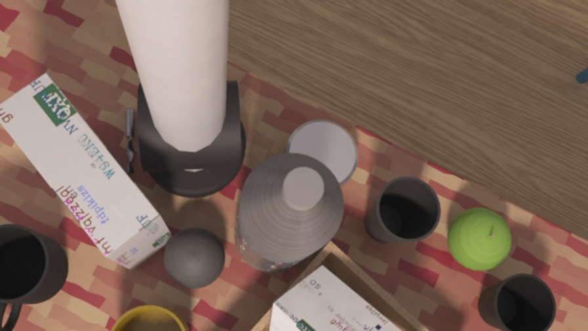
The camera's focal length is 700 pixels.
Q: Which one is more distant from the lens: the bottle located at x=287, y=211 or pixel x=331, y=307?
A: pixel x=331, y=307
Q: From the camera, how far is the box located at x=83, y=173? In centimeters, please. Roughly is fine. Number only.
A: 61
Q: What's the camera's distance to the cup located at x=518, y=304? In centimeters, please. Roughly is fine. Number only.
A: 82
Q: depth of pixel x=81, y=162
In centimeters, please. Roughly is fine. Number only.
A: 61
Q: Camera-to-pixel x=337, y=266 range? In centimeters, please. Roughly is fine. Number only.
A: 78
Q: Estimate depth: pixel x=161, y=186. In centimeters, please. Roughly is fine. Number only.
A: 80
